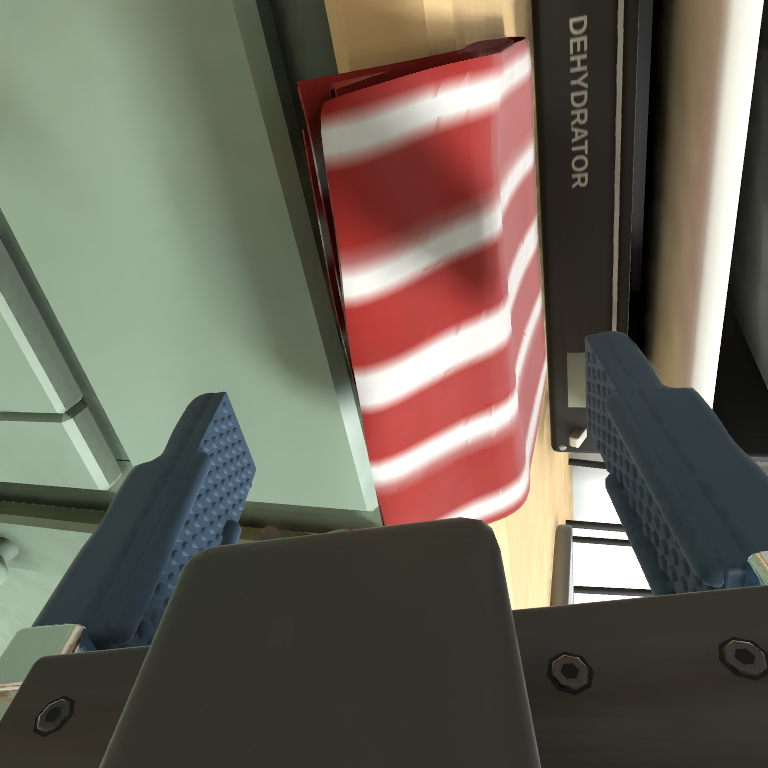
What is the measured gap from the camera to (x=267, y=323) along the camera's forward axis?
229 mm

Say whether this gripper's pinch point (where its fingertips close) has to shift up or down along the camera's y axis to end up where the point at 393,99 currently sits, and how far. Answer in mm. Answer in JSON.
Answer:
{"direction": "up", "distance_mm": 71}

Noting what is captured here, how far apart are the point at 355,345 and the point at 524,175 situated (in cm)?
11.8

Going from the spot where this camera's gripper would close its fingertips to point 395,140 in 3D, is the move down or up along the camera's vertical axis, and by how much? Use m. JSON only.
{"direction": "up", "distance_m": 0.064}

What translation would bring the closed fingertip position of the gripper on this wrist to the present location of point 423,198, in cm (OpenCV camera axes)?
(0.4, -5.4, -0.9)

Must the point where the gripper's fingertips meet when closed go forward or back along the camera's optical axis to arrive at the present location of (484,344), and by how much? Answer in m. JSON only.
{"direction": "forward", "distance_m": 0.023}

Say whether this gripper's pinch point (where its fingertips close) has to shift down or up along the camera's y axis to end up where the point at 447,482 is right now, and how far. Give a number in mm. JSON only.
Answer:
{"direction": "down", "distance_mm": 28}

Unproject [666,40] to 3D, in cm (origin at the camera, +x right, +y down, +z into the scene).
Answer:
(16.6, -20.1, 33.8)

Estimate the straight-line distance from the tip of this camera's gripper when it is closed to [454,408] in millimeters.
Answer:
33

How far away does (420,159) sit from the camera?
14.4 cm

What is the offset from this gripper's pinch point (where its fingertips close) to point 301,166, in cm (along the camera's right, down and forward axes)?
(-3.5, -8.2, 4.1)

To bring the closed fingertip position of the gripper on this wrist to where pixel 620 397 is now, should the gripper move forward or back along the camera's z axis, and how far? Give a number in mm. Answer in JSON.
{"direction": "back", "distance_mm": 38}

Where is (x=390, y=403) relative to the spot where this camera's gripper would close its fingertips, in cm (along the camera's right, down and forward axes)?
(-0.4, -0.1, 1.3)

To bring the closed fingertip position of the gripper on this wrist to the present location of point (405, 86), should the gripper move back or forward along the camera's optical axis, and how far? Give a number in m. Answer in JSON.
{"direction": "back", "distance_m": 0.025}

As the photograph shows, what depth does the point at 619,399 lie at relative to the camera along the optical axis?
120mm

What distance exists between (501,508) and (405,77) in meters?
0.147

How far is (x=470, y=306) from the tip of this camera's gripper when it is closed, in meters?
0.038

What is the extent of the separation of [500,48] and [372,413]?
12.8cm

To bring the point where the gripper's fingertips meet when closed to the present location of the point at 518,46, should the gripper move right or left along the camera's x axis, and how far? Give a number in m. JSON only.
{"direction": "right", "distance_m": 0.039}

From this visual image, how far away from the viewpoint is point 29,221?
237mm
